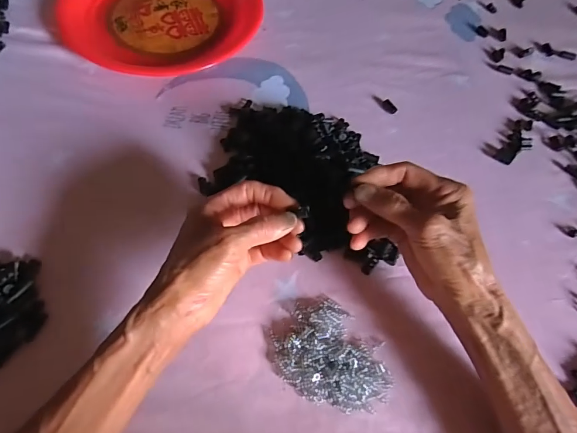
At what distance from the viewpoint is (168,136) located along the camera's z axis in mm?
422

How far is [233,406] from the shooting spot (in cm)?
32.0

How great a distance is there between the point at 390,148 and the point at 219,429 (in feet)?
1.08

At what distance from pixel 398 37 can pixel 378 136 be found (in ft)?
0.60

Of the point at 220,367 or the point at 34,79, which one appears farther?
the point at 34,79

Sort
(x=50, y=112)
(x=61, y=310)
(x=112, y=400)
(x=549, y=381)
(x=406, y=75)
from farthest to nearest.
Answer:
(x=406, y=75) > (x=50, y=112) > (x=61, y=310) > (x=549, y=381) > (x=112, y=400)

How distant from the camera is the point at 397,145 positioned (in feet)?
1.50

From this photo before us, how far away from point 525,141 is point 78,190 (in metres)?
0.50

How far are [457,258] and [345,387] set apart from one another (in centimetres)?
13.6

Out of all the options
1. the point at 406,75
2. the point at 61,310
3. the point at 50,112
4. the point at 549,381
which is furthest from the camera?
the point at 406,75

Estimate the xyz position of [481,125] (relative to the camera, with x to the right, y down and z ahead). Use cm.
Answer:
(23.2, -11.1, 48.5)

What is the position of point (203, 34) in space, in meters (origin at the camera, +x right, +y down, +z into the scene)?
(-0.113, -0.241, 0.492)

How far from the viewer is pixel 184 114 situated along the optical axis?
437 millimetres

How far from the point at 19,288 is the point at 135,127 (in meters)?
0.20

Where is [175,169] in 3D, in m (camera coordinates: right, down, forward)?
(-0.121, -0.050, 0.403)

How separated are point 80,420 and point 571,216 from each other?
19.29 inches

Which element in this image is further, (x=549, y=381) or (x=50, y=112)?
(x=50, y=112)

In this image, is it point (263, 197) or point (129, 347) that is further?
point (263, 197)

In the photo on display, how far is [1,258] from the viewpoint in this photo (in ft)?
1.10

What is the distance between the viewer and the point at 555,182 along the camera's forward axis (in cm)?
45.5

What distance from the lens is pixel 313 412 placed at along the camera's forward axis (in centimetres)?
32.2

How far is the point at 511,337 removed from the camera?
29.2cm

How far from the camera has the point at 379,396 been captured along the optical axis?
0.33 m
